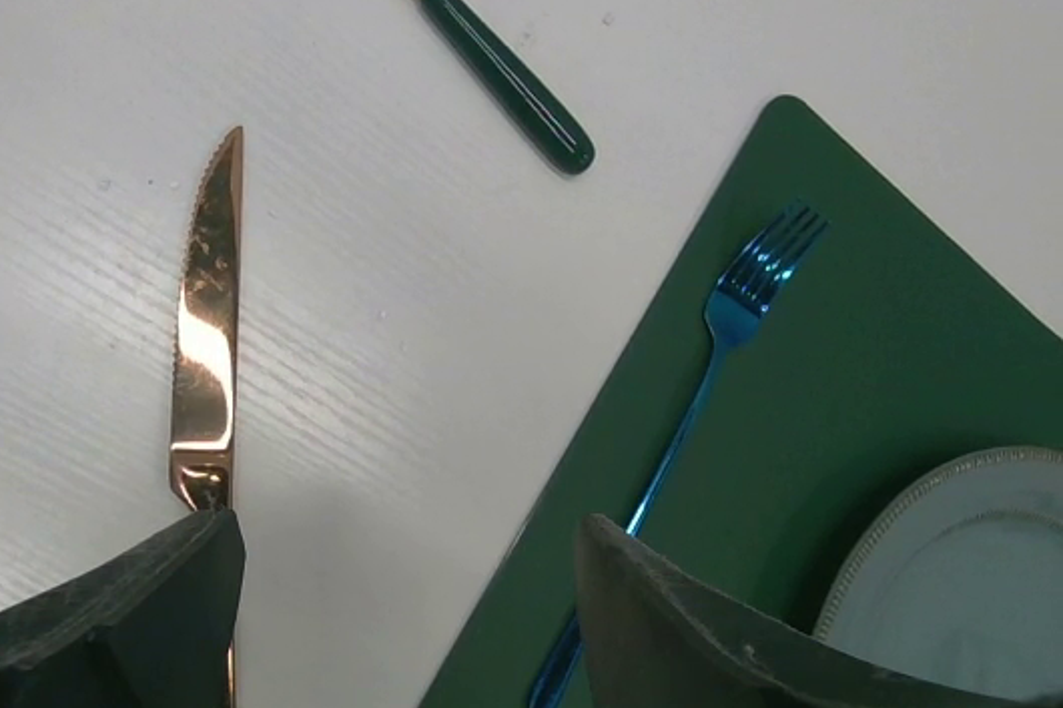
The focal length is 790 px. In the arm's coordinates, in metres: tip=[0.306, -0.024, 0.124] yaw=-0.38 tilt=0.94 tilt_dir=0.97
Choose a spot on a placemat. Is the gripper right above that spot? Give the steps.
Placemat: at (895, 362)
Going straight down, the gripper lands at: (318, 493)
Error right in the picture ~ 0.242 m
Error up in the picture ~ 0.055 m
Picture right, in the arm's axes = (cos(yaw), sin(yaw)) = (cos(-0.38), sin(-0.38)) = (0.929, -0.371)
Picture up, in the arm's axes = (-sin(yaw), cos(yaw)) = (0.371, 0.929)
Move = error right * picture right + error up * picture up = 0.242 * (0.929, -0.371) + 0.055 * (0.371, 0.929) = (0.245, -0.039) m
Target = tip + move = (0.306, -0.024) + (0.245, -0.039) = (0.551, -0.063) m
Length of the move = sqrt(0.245**2 + (-0.039)**2) = 0.248 m
Lined up (within 0.02 m)? 0.248 >= 0.02, so no
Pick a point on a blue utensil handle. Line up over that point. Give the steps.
Blue utensil handle: at (552, 680)
Going straight down, the gripper lands at: (318, 493)
Error right in the picture ~ 0.085 m
Error up in the picture ~ -0.068 m
Picture right, in the arm's axes = (cos(yaw), sin(yaw)) = (cos(-0.38), sin(-0.38)) = (0.929, -0.371)
Picture up, in the arm's axes = (-sin(yaw), cos(yaw)) = (0.371, 0.929)
Move = error right * picture right + error up * picture up = 0.085 * (0.929, -0.371) + (-0.068) * (0.371, 0.929) = (0.054, -0.095) m
Target = tip + move = (0.306, -0.024) + (0.054, -0.095) = (0.360, -0.119) m
Length of the move = sqrt(0.054**2 + (-0.095)**2) = 0.109 m
Lined up before the move (within 0.02 m)? 0.109 >= 0.02, so no
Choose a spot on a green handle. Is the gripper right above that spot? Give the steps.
Green handle: at (526, 99)
Going straight down, the gripper lands at: (318, 493)
Error right in the picture ~ 0.069 m
Error up in the picture ~ 0.137 m
Picture right, in the arm's axes = (cos(yaw), sin(yaw)) = (cos(-0.38), sin(-0.38)) = (0.929, -0.371)
Picture up, in the arm's axes = (-sin(yaw), cos(yaw)) = (0.371, 0.929)
Move = error right * picture right + error up * picture up = 0.069 * (0.929, -0.371) + 0.137 * (0.371, 0.929) = (0.115, 0.102) m
Target = tip + move = (0.306, -0.024) + (0.115, 0.102) = (0.421, 0.078) m
Length of the move = sqrt(0.115**2 + 0.102**2) = 0.154 m
Lined up (within 0.02 m)? 0.154 >= 0.02, so no
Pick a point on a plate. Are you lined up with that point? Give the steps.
Plate: at (945, 596)
Going straight down, the gripper lands at: (318, 493)
Error right in the picture ~ 0.261 m
Error up in the picture ~ -0.044 m
Picture right, in the arm's axes = (cos(yaw), sin(yaw)) = (cos(-0.38), sin(-0.38)) = (0.929, -0.371)
Picture up, in the arm's axes = (-sin(yaw), cos(yaw)) = (0.371, 0.929)
Move = error right * picture right + error up * picture up = 0.261 * (0.929, -0.371) + (-0.044) * (0.371, 0.929) = (0.226, -0.138) m
Target = tip + move = (0.306, -0.024) + (0.226, -0.138) = (0.532, -0.162) m
Length of the move = sqrt(0.226**2 + (-0.138)**2) = 0.265 m
Lined up (within 0.02 m)? 0.265 >= 0.02, so no
